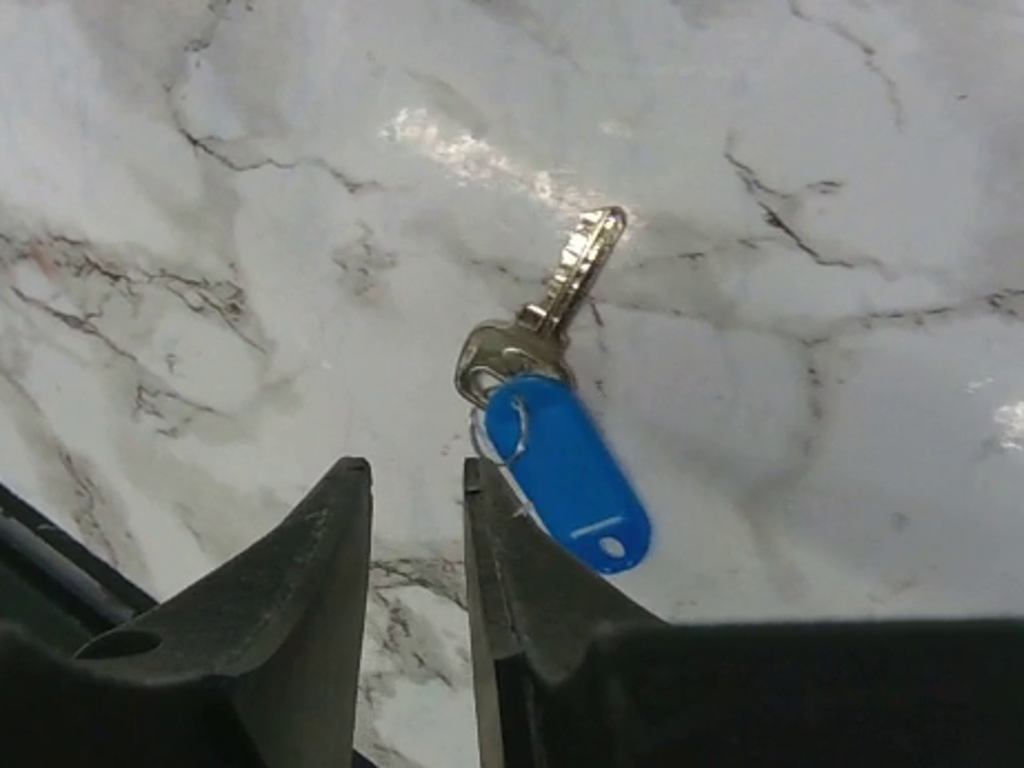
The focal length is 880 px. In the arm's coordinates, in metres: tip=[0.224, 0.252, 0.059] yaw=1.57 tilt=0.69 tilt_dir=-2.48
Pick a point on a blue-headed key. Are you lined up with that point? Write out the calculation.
Blue-headed key: pixel (545, 440)
Going straight down, the gripper lands at: (511, 395)
Offset right in the image ~ 0.008 m
Offset up in the image ~ -0.008 m
Image right, in the arm's axes = (cos(yaw), sin(yaw)) = (cos(1.57), sin(1.57)) = (0.001, 1.000)
Image up, in the arm's axes = (-sin(yaw), cos(yaw)) = (-1.000, 0.001)
Move = offset right * image right + offset up * image up = 0.008 * (0.001, 1.000) + (-0.008) * (-1.000, 0.001) = (0.008, 0.008) m
Target = tip + move = (0.224, 0.252) + (0.008, 0.008) = (0.232, 0.260) m
Distance to move = sqrt(0.008**2 + 0.008**2) = 0.011 m
Lined up (within 0.02 m)? 0.011 < 0.02, so yes
